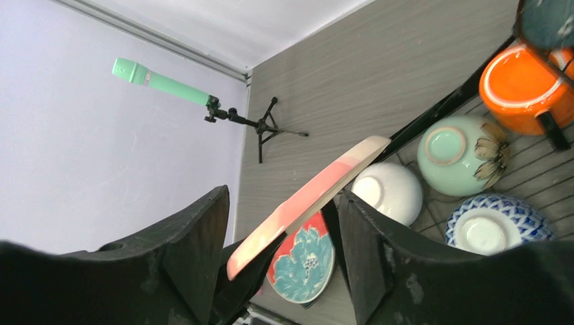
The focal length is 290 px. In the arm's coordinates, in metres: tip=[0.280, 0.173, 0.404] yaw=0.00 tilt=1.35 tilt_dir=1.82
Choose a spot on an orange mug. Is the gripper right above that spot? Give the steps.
Orange mug: at (526, 97)
Spot straight below the gripper: (479, 239)
Gap right in the image ≈ 0.084 m
Gap up in the image ≈ 0.136 m
Image right, in the arm's axes = (cos(yaw), sin(yaw)) = (cos(0.00), sin(0.00)) = (1.000, 0.000)
Image up, in the arm's axes = (-sin(yaw), cos(yaw)) = (0.000, 1.000)
Move = gap right × image right + gap up × image up = 0.084 × (1.000, 0.000) + 0.136 × (0.000, 1.000) = (0.084, 0.136) m
New position = tip + move = (0.280, 0.173) + (0.084, 0.136) = (0.364, 0.309) m
Length of the move = √(0.084² + 0.136²) = 0.160 m
Lined up (within 0.02 m)? 0.160 ≥ 0.02, so no
